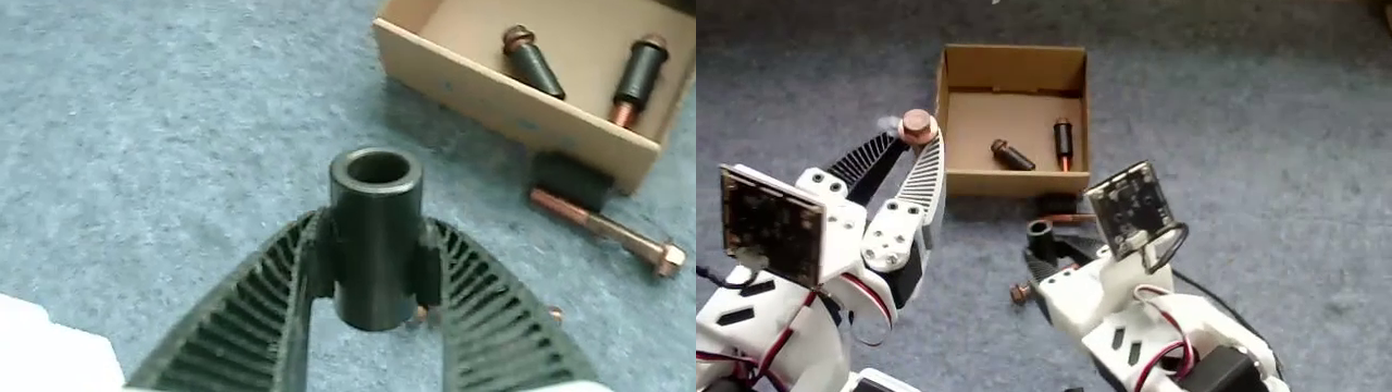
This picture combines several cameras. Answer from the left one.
Comparing the loose bolt at (x=606, y=231) with the sleeve at (x=374, y=233), the object at greater depth is the loose bolt.
Measured across, the sleeve at (x=374, y=233) comes to 2cm.
A ruler laid along the sleeve at (x=374, y=233) would read about 4cm.
The box at (x=498, y=88) lies at roughly 27cm from the camera.
